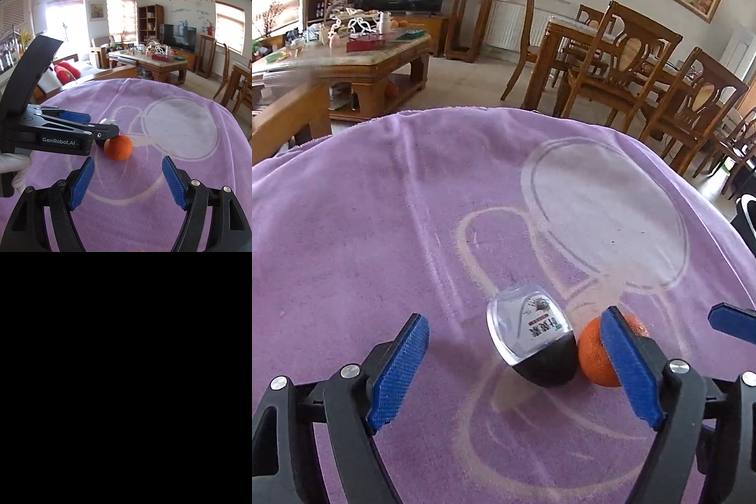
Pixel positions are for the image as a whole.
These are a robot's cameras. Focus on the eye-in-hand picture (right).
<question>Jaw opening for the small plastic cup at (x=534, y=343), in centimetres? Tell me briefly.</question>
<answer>The real width of the small plastic cup at (x=534, y=343) is roughly 3.3cm.</answer>
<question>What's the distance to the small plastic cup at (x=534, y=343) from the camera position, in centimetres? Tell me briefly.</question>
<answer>The estimated depth of the small plastic cup at (x=534, y=343) from the camera is 10.9cm.</answer>
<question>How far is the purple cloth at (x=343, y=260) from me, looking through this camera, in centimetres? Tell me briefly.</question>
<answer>Along the camera's viewing axis, the purple cloth at (x=343, y=260) is 12.6cm out.</answer>
